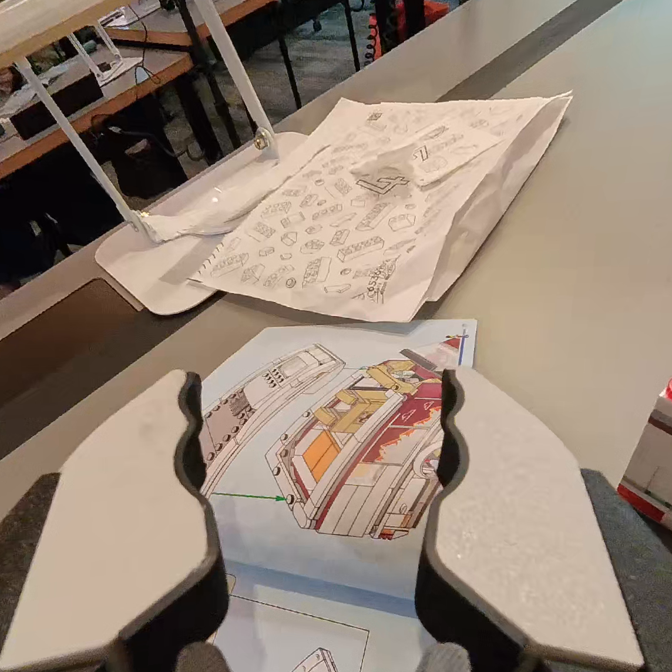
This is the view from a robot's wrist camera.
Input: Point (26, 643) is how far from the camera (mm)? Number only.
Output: 55
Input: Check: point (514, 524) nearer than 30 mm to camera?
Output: No
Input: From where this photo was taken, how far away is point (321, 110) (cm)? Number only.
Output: 53
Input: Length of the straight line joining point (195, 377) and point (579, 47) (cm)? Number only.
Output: 50
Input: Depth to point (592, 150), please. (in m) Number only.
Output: 0.35
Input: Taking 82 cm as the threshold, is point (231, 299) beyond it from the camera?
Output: No
